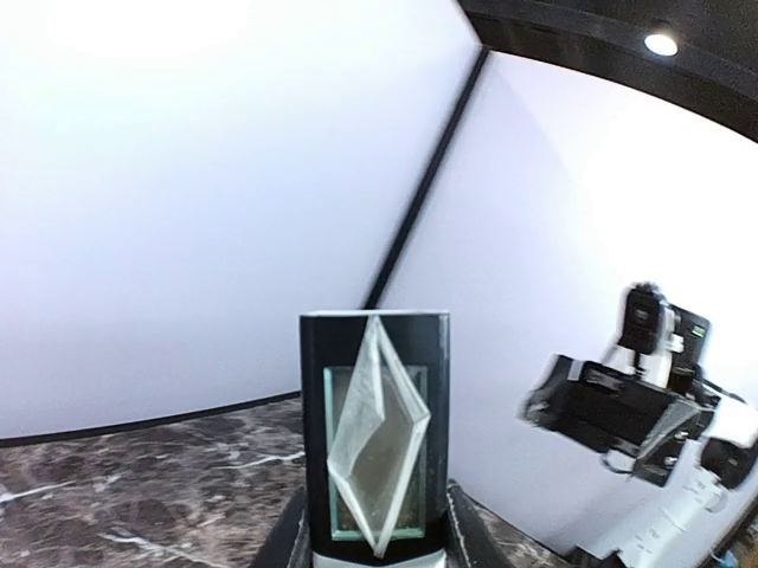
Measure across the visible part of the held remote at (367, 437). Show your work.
Actual span: about 2.8 cm
Opposite edges: (304, 437), (447, 437)
Span in pixels = 447 - 304 = 143 px
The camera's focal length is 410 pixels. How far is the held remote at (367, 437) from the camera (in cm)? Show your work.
Distance from the camera = focal length * actual span / span in pixels = 410 * 2.8 / 143 = 8.0 cm
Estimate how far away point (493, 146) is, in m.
0.857
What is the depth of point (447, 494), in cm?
7.6
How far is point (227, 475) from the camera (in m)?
0.570
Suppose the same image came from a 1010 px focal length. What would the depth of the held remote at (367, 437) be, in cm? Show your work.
Distance from the camera = focal length * actual span / span in pixels = 1010 * 2.8 / 143 = 19.8 cm
